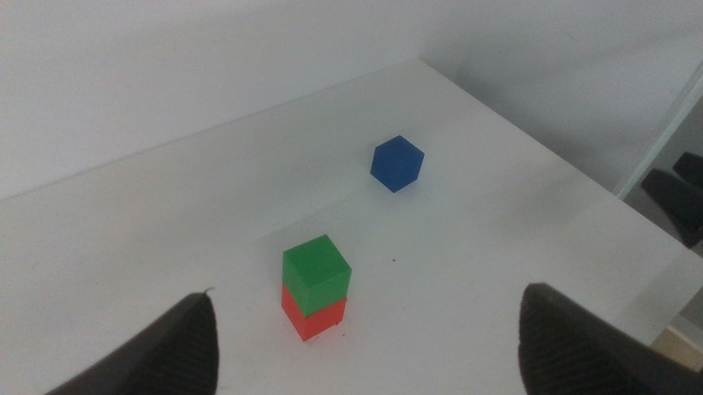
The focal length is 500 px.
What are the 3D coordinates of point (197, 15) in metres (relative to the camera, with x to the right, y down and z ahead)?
(-0.197, -0.228, 0.617)

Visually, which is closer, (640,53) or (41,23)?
(41,23)

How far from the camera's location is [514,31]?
3.100ft

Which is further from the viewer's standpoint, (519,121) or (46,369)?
(519,121)

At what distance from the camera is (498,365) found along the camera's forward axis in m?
0.535

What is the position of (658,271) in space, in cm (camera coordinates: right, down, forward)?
(39.1, 9.3, 64.7)

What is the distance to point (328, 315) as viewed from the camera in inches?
20.50

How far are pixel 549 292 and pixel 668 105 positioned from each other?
2.635 feet

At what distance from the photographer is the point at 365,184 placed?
0.701 m

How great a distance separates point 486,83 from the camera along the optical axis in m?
1.047

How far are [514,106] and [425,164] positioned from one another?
1.209 ft

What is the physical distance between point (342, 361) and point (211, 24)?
1.460ft

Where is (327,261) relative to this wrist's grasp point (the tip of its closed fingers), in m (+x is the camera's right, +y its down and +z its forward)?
(-0.032, 0.031, 0.359)

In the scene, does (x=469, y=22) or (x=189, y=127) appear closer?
(x=189, y=127)

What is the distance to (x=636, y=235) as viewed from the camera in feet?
2.258

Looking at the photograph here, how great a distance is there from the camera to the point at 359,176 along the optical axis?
71.1 centimetres

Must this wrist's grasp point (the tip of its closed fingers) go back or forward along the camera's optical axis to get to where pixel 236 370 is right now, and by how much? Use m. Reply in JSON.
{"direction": "forward", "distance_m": 0.383}

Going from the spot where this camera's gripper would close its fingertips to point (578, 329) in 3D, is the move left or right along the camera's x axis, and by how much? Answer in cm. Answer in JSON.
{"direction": "right", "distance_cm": 3.7}

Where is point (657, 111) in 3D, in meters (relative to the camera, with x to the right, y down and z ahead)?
(0.471, -0.139, 0.782)

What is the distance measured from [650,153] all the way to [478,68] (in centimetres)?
38.2

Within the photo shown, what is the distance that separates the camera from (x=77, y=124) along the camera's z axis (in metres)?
0.609

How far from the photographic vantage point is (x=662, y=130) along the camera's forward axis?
77.9 cm

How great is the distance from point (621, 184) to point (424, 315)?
517mm

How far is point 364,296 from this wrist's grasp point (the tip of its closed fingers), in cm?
46.4

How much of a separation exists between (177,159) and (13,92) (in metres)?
0.207

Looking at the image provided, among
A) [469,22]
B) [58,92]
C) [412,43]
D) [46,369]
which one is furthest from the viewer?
[469,22]

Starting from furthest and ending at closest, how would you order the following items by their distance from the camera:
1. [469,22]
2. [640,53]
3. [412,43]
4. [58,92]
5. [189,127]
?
[469,22] > [412,43] > [640,53] > [189,127] > [58,92]
